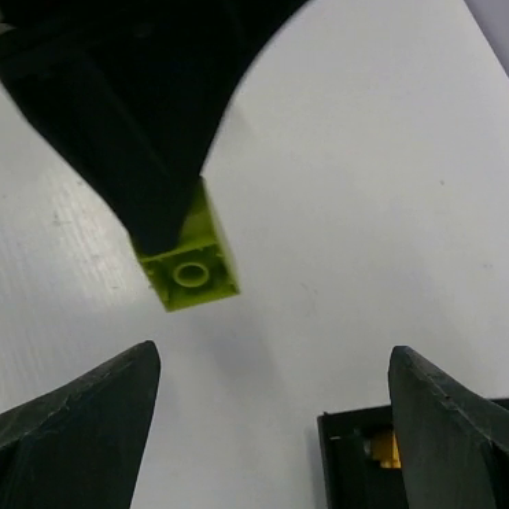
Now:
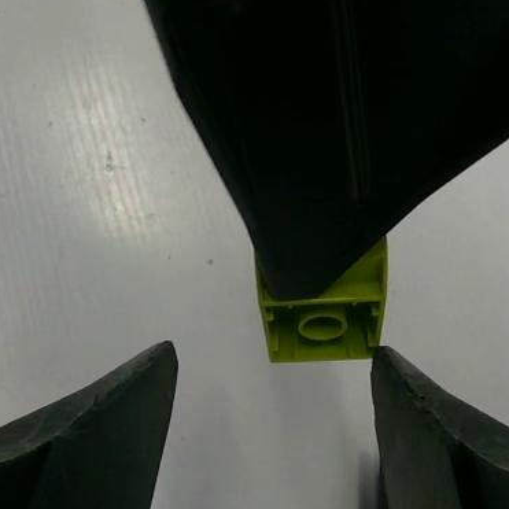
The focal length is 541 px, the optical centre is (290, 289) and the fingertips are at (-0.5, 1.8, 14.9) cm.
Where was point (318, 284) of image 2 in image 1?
[167, 237]
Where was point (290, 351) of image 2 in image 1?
[179, 301]
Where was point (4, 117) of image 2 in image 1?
out of view
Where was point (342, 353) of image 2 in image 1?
[214, 295]
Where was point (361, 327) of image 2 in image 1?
[220, 271]
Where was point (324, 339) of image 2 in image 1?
[197, 285]
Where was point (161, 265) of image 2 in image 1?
[109, 296]
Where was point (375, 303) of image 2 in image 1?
[214, 247]
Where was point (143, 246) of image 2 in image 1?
[92, 282]
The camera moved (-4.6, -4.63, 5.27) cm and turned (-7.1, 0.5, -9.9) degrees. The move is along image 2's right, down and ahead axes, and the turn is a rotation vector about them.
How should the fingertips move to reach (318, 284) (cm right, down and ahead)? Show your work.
Match in image 1: (167, 237)
Lens distortion: small
With the camera's turn undone = (167, 237) rotated by (7.1, -0.5, 9.9) degrees = (176, 147)
Disparity in x = 176 − 318 = -142 px
Pixels from centre = 176 − 290 = -114 px
Depth = (focal length × move right − pixels from centre × move ahead) ÷ disparity = (541 × (-4.6) − (-114) × 5.27) ÷ (-142) = (-2488.6 − (-600.78)) ÷ (-142) = -1887.82 ÷ (-142) = 13.3 cm
Right of the camera = (x − centre x) × depth ÷ focal length = (318 − 290) × 13.3 ÷ 541 = 0.7 cm
Down from the camera = (y − centre y) × depth ÷ focal length = (284 − 289) × 13.3 ÷ 541 = -0.1 cm
From the fingertips = (right, down, depth) − fingertips = (0.7, -0.1, 13.3) − (-0.5, 1.8, 14.9) = (1.2, -1.9, -1.6) cm
Between the fingers? no
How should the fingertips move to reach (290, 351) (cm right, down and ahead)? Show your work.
Match in image 1: (179, 301)
Lens distortion: small
With the camera's turn undone = (179, 301) rotated by (7.1, -0.5, 9.9) degrees = (179, 214)
Disparity in y = 214 − 351 = -137 px
Pixels from centre = 214 − 289 = -75 px
Depth = (focal length × move down − pixels from centre × move ahead) ÷ disparity = (541 × (-4.63) − (-75) × 5.27) ÷ (-137) = (-2504.83 − (-395.25)) ÷ (-137) = -2109.58 ÷ (-137) = 15.4 cm
Right of the camera = (x − centre x) × depth ÷ focal length = (290 − 290) × 15.4 ÷ 541 = 0.0 cm
Down from the camera = (y − centre y) × depth ÷ focal length = (351 − 289) × 15.4 ÷ 541 = 1.8 cm
From the fingertips = (right, down, depth) − fingertips = (0.0, 1.8, 15.4) − (-0.5, 1.8, 14.9) = (0.5, 0.0, 0.5) cm
Between the fingers? yes
